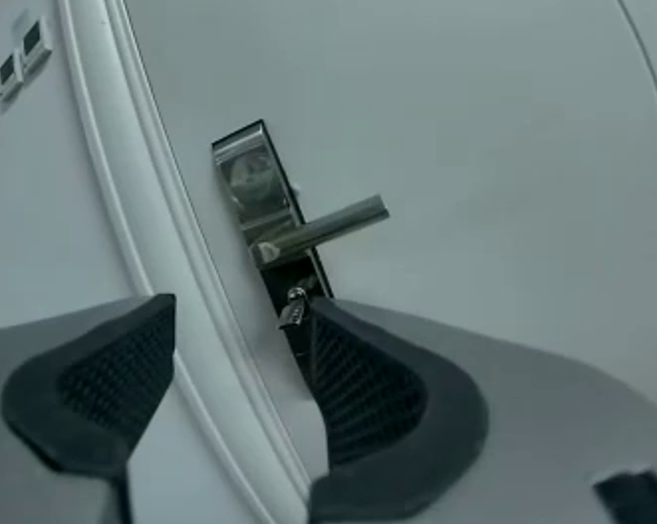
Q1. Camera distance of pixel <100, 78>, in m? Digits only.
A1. 0.270

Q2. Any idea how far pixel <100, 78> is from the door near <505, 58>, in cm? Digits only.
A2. 49.4

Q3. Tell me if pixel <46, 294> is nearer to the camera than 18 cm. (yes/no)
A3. No

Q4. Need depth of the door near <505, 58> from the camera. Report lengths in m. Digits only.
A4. 0.246

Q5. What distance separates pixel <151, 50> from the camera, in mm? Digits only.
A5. 271

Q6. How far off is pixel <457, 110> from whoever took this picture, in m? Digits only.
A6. 0.269

